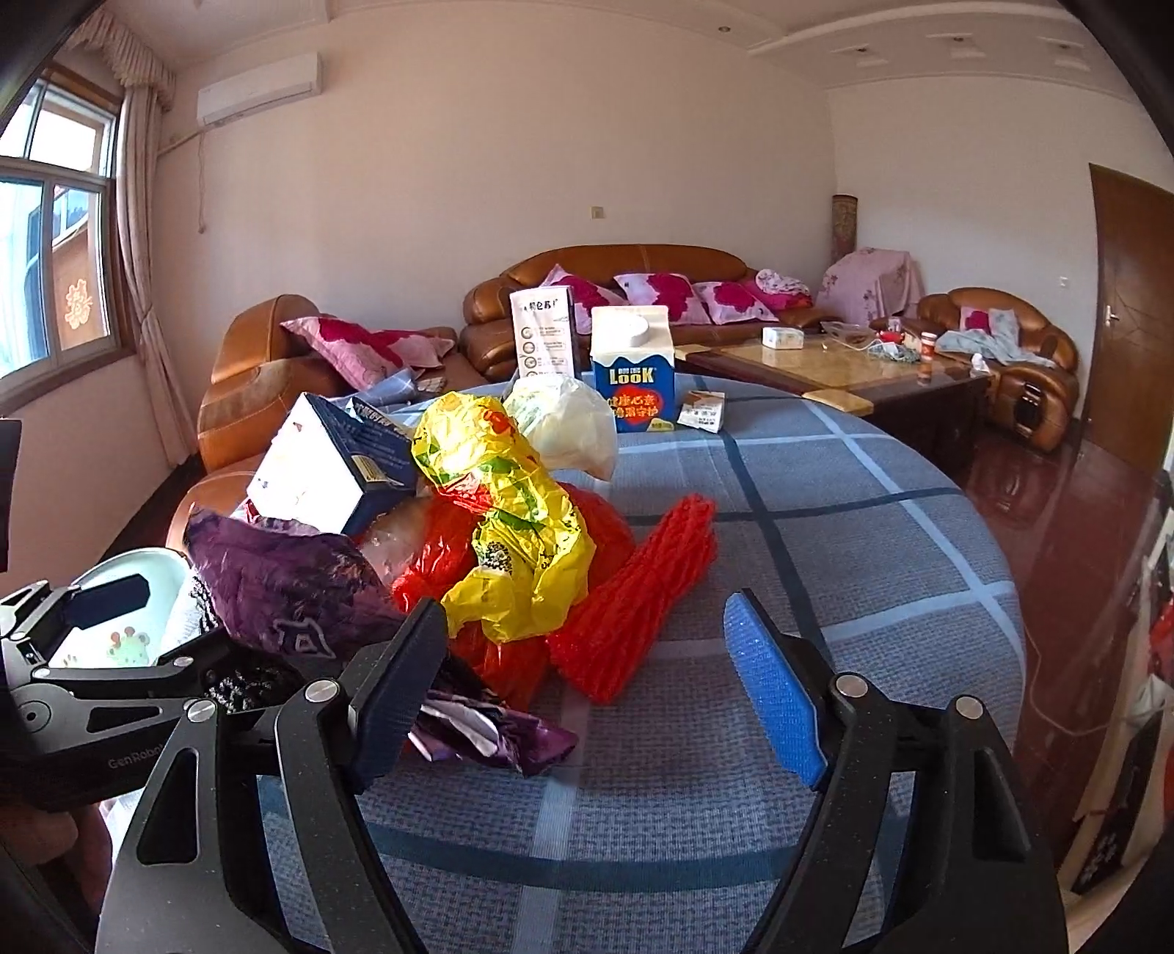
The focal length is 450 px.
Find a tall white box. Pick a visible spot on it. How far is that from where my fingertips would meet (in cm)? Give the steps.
Where the fingertips would meet: pixel (584, 606), depth ≈ 12.9 cm
Tall white box: pixel (543, 338), depth ≈ 39.0 cm
Ahead = object depth - fingertip depth = 39.0 - 12.9 = 26.1 cm
Right of the fingertips ≈ -3.5 cm
Down from the fingertips ≈ -16.4 cm
Total distance = √(ahead² + right² + down²) = √(26.1² + (-3.5)² + (-16.4)²) = 31.0 cm
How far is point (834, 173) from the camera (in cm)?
303.5
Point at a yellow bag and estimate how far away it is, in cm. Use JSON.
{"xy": [513, 514], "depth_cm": 15.9}
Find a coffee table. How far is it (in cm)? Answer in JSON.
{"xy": [843, 366], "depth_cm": 123.9}
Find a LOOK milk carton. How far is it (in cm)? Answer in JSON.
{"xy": [634, 382], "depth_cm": 37.9}
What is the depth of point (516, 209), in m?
2.376
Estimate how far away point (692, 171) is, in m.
2.620
